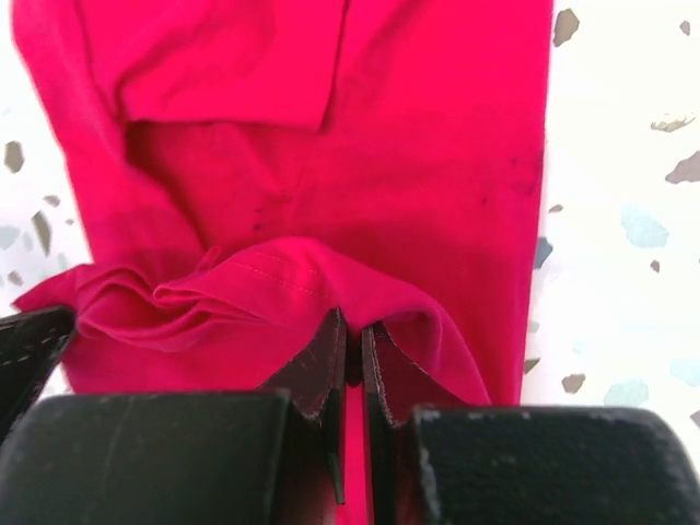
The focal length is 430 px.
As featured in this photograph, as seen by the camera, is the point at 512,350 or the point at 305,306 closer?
the point at 305,306

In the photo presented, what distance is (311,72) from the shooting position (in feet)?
0.56

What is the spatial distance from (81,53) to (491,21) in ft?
0.54

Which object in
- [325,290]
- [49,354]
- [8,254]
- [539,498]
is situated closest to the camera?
[539,498]

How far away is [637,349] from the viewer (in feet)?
0.59

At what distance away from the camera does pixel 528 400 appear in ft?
0.11

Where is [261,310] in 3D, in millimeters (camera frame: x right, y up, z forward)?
(-35, -15, 154)

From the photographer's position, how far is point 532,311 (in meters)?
0.19

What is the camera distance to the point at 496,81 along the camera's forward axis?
162 mm

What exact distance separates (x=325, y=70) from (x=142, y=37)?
73mm

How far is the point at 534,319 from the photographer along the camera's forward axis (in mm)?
190

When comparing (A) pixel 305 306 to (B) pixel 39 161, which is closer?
(A) pixel 305 306

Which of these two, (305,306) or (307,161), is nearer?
(305,306)

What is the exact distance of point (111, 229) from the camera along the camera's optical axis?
8.60 inches

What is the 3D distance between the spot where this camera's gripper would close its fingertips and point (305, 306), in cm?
1.8

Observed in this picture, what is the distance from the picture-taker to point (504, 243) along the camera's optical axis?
6.88 inches

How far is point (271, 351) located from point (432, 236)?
0.09 metres

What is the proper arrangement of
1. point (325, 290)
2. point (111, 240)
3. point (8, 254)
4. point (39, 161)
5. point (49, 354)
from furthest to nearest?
point (8, 254)
point (39, 161)
point (111, 240)
point (49, 354)
point (325, 290)

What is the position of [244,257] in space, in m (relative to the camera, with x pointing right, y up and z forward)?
(-0.043, 0.004, 0.161)

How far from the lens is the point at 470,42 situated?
0.526 ft

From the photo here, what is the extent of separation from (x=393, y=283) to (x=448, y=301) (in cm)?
5.1

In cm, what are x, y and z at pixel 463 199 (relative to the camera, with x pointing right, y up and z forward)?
(4.3, 2.8, 17.6)

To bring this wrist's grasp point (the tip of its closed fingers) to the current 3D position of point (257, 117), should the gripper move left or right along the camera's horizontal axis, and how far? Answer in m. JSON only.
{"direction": "left", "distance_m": 0.041}

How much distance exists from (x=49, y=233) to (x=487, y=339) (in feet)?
0.84

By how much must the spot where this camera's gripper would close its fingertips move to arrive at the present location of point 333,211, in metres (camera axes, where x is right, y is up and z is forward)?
(-0.010, 0.044, 0.043)

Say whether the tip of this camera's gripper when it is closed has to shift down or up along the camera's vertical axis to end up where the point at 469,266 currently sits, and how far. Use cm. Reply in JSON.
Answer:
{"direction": "up", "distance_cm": 1.9}

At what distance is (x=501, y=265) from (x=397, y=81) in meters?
0.09
